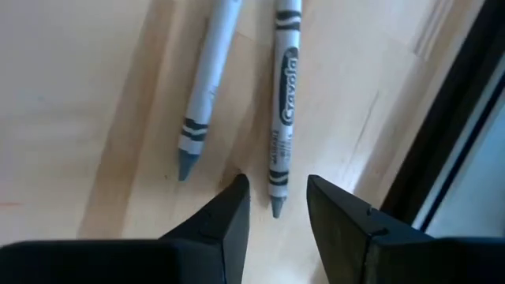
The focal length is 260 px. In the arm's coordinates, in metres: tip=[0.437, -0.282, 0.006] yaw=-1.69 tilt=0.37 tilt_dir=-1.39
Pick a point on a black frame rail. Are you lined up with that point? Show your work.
Black frame rail: at (442, 118)
Where the gripper would land: (279, 184)
Gap right in the picture ≈ 0.095 m
Gap up in the picture ≈ 0.023 m
Picture right, in the arm's axes = (cos(yaw), sin(yaw)) = (cos(-1.69), sin(-1.69)) = (-0.119, -0.993)
Picture up, in the arm's axes = (-sin(yaw), cos(yaw)) = (0.993, -0.119)
Move = gap right · picture right + gap up · picture up = 0.095 · (-0.119, -0.993) + 0.023 · (0.993, -0.119) = (0.012, -0.097) m
Goal = tip + move = (0.437, -0.282) + (0.012, -0.097) = (0.449, -0.379) m
Length of the move = √(0.012² + (-0.097)²) = 0.098 m
Lined up (within 0.02 m)? 0.098 ≥ 0.02, so no
